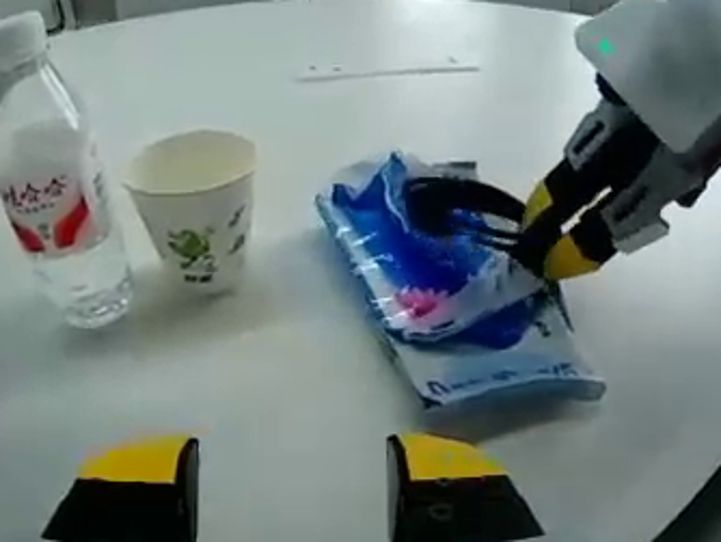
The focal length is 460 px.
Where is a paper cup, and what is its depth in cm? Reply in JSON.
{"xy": [191, 208], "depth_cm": 22.5}
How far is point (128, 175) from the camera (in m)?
0.235
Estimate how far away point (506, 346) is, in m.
0.230
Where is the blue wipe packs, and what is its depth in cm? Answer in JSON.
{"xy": [441, 292], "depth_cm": 24.4}
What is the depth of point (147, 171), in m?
0.251
